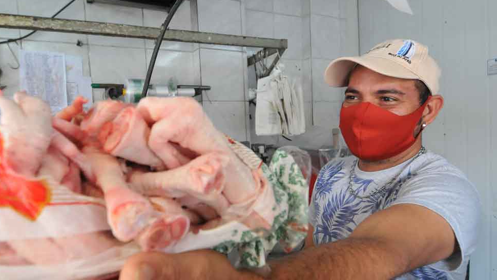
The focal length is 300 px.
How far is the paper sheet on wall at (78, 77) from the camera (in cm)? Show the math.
Edge pixels: (67, 54), (69, 104)
Real span ≈ 28.1 cm
Span in the image = √((69 - 67)² + (104 - 54)²) = 50 px
Distance from the camera = focal length × real span / span in the image = 300 × 28.1 / 50 = 168.6 cm
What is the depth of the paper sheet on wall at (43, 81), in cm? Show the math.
Edge pixels: (52, 52), (53, 111)
Real span ≈ 32.3 cm
Span in the image = √((53 - 52)² + (111 - 52)²) = 59 px
Distance from the camera = focal length × real span / span in the image = 300 × 32.3 / 59 = 164.2 cm
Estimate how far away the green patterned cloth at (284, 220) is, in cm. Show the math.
Edge pixels: (301, 157), (237, 268)
Real span ≈ 20.6 cm
Span in the image = √((301 - 237)² + (268 - 157)²) = 128 px
Distance from the camera = focal length × real span / span in the image = 300 × 20.6 / 128 = 48.3 cm
